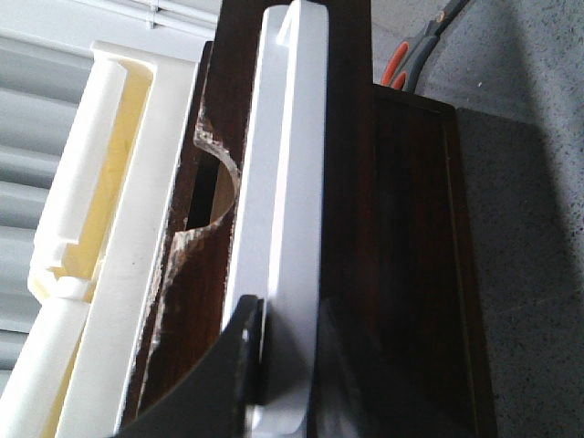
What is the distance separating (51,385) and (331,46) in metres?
0.204

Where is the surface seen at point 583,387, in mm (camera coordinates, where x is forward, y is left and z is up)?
(217, -140, -90)

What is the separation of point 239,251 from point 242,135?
0.158ft

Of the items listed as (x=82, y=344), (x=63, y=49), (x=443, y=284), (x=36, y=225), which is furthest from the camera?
(x=63, y=49)

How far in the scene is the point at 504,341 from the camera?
271 mm

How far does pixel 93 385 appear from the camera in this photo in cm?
22.2

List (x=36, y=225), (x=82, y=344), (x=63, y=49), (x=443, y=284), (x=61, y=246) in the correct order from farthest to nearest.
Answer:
(x=63, y=49) > (x=36, y=225) > (x=443, y=284) > (x=61, y=246) > (x=82, y=344)

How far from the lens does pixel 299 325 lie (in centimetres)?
10.6

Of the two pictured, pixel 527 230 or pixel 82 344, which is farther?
pixel 527 230

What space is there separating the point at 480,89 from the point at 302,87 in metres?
0.264

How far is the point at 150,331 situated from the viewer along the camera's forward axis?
23.2cm

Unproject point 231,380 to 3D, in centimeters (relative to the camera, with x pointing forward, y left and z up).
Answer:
(7.4, 1.0, -3.0)

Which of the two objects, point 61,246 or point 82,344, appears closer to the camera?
point 82,344

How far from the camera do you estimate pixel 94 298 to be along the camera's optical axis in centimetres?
23.9

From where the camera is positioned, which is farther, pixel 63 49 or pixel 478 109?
pixel 63 49

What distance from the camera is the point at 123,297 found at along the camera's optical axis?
242 mm

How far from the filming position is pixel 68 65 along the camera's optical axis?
897 millimetres

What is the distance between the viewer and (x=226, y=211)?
0.498 feet

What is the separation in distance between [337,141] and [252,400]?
10.2cm

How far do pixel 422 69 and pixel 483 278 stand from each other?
23.5 centimetres

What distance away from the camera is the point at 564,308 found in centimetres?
23.7

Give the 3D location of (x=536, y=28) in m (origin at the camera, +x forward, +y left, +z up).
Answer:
(0.300, -0.161, 0.114)

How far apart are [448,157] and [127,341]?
0.825 feet
